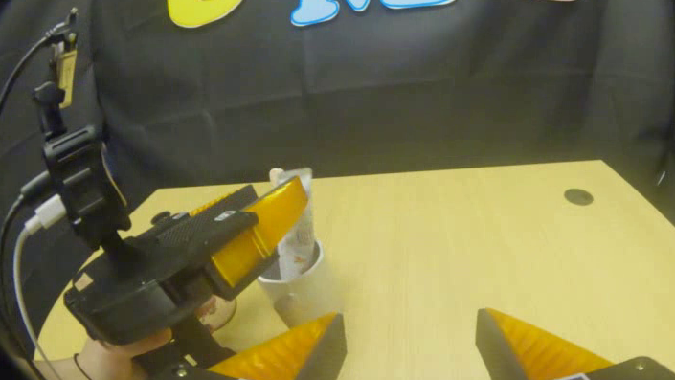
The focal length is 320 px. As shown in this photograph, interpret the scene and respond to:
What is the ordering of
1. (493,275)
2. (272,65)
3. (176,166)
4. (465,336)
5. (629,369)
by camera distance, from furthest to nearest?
(176,166) → (272,65) → (493,275) → (465,336) → (629,369)

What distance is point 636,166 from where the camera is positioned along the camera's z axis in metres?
0.49

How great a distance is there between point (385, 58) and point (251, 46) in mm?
336

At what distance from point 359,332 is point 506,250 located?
0.736ft

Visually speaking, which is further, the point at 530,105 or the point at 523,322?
the point at 530,105

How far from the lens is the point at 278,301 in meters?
0.29

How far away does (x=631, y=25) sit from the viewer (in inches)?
13.17

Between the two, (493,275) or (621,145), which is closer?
(493,275)

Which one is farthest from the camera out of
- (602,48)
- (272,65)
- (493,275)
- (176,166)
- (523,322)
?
(176,166)

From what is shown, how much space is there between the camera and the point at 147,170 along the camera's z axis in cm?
93.1

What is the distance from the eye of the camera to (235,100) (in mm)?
733

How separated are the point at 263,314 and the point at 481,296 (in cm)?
26.3

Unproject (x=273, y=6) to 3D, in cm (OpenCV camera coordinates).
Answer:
(-18.2, -48.2, 60.0)

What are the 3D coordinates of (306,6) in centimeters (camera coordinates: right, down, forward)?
(-9.7, -46.3, 58.1)

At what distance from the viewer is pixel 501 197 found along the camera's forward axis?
0.46 m

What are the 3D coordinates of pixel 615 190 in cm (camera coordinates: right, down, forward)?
(49.6, 0.2, 39.1)

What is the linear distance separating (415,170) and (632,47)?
2.060ft

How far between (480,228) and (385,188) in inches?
8.10

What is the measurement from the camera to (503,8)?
444mm

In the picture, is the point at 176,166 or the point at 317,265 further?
the point at 176,166

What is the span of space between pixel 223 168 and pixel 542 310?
826mm

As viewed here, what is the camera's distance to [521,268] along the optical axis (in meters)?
0.32

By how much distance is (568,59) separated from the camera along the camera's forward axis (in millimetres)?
451
